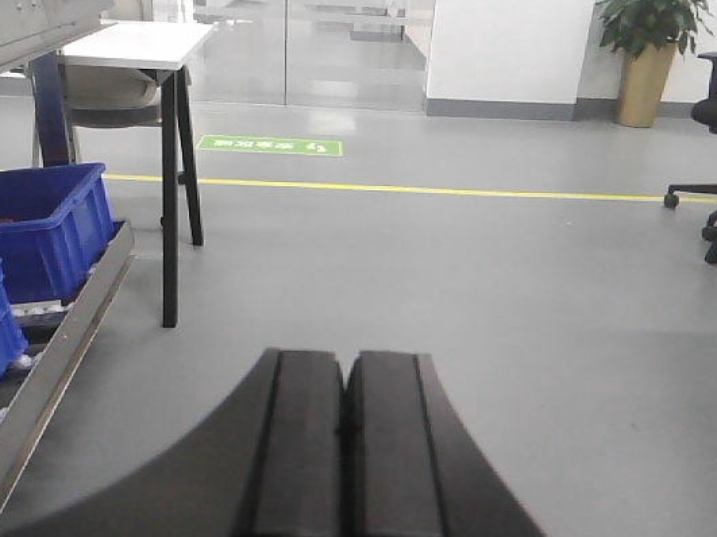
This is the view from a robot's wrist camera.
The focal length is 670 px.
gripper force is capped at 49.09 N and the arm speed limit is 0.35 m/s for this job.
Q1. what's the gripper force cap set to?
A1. the gripper force is capped at 49.09 N.

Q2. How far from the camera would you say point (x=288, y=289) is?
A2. About 7.1 feet

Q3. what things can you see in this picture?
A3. gripper, blue bins, white table, chairs, potted plant, floor

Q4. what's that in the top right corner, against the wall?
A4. it's a leafy green plant in a tall tan pot.

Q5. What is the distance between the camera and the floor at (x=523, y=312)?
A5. About 6.9 feet

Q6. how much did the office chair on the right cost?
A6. can't tell from a photo

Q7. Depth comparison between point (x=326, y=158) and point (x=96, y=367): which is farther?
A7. Point (x=326, y=158)

